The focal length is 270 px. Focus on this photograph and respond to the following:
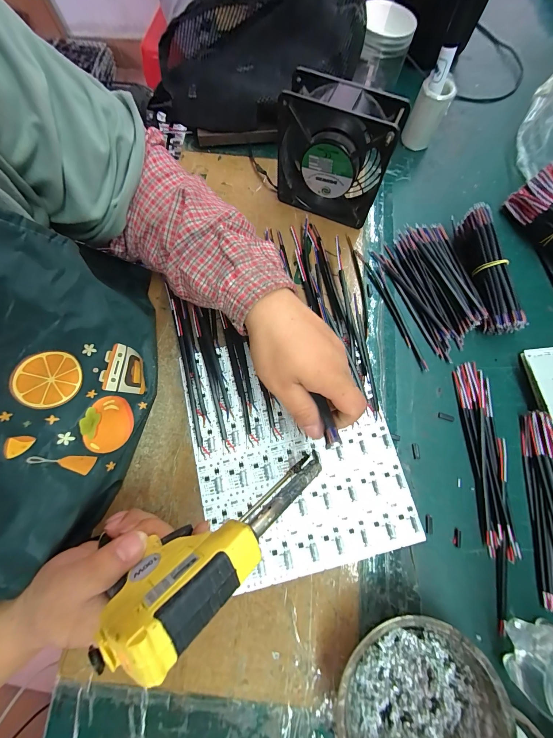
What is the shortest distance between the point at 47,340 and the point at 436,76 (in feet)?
1.645

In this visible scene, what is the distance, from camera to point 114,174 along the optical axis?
0.238m

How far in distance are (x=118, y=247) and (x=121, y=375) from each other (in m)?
0.145

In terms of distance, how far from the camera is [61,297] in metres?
0.200

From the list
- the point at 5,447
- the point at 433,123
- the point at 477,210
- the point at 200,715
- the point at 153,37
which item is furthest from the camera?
the point at 153,37

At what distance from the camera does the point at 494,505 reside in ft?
0.881

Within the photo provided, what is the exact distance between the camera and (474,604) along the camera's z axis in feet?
0.842

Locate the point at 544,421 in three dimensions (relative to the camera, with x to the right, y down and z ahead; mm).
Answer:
(274, 54, 279)

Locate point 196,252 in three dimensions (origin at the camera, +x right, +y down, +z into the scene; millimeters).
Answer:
(-69, -101, 235)

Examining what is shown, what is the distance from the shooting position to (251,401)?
298 millimetres

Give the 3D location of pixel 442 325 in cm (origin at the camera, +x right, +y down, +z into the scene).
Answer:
(19.4, -5.1, 31.8)

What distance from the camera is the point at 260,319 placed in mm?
220

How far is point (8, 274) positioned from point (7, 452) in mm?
123

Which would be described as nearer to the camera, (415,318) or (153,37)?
(415,318)

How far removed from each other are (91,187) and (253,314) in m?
0.173

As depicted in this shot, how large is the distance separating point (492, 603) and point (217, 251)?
40.9cm

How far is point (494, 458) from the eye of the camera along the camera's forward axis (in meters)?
0.283

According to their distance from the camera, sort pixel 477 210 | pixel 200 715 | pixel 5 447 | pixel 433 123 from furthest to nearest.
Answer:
pixel 433 123 → pixel 477 210 → pixel 200 715 → pixel 5 447

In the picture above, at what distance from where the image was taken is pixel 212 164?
38.6cm

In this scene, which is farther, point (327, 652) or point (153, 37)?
point (153, 37)

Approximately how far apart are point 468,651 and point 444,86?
58.6cm

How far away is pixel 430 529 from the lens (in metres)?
0.270

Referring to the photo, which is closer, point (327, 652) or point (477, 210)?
point (327, 652)
